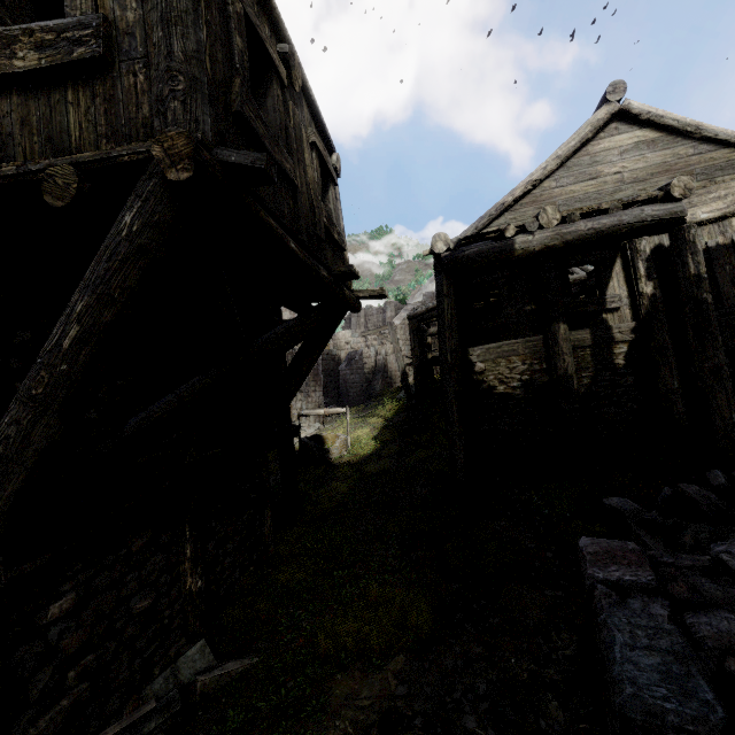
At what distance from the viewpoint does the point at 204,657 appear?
4.55 meters

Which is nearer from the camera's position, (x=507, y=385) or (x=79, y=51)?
(x=79, y=51)

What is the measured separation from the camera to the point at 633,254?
28.8 ft

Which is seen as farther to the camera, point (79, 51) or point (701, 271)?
point (701, 271)

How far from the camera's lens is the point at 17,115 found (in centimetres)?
277

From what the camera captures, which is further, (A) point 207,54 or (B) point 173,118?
(A) point 207,54

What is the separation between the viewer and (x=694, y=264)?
22.1 feet

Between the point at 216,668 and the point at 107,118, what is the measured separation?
5.64 metres

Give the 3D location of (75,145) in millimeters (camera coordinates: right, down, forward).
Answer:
(-2145, -1631, 2697)

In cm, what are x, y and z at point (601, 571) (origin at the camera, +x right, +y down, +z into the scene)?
(216, 188, 339)

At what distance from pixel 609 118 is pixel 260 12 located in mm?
8815

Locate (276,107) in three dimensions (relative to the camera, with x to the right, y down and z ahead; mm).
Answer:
(-1020, -2906, 4105)

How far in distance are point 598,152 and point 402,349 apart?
24.6 metres

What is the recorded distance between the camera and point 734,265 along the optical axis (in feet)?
27.7

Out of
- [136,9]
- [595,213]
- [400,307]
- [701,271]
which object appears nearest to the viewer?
[136,9]

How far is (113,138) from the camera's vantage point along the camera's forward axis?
8.68 feet

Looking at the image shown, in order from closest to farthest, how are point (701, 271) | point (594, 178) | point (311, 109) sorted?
point (311, 109)
point (701, 271)
point (594, 178)

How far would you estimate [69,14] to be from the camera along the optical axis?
104 inches

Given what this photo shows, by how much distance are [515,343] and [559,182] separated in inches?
169

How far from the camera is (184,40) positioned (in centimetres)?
250

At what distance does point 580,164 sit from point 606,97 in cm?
146

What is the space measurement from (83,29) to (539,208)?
971cm

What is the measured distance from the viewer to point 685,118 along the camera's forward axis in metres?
8.57
